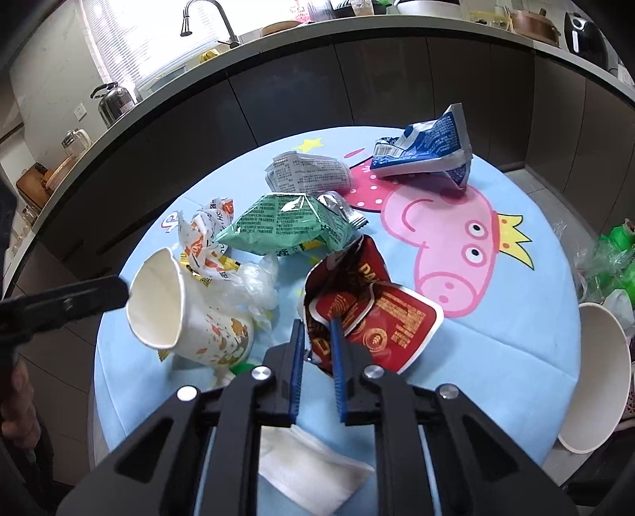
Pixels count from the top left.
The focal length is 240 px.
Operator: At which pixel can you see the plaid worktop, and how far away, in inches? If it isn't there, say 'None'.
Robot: None
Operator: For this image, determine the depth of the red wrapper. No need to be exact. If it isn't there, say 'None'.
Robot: The camera sees the red wrapper at a depth of 5 in.
